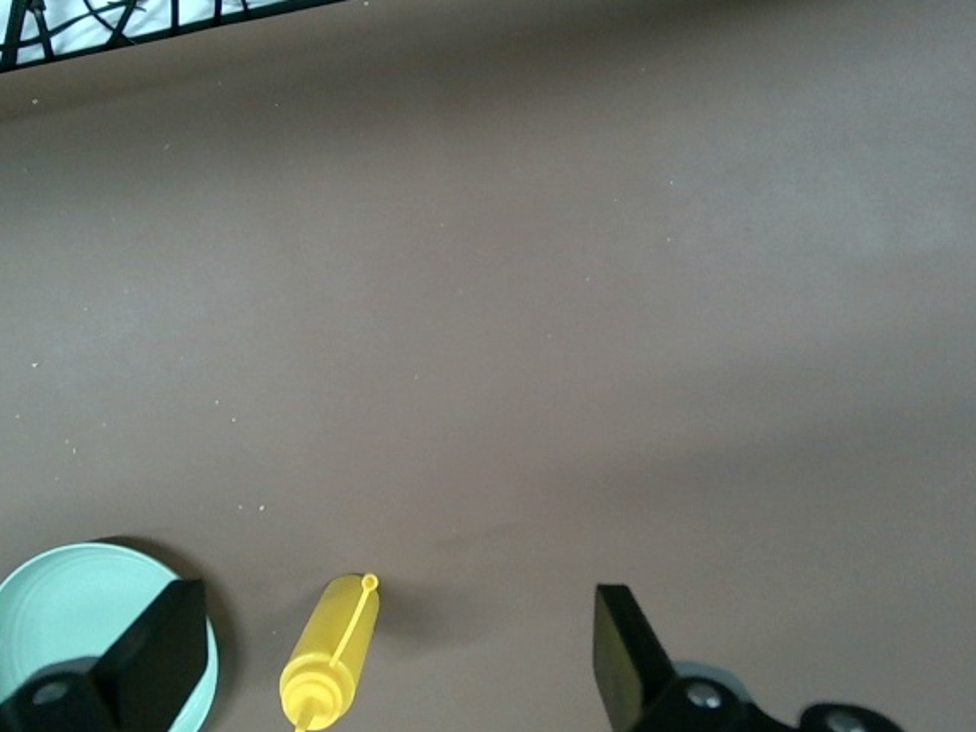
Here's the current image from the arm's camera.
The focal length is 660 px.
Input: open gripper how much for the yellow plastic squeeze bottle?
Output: 44 mm
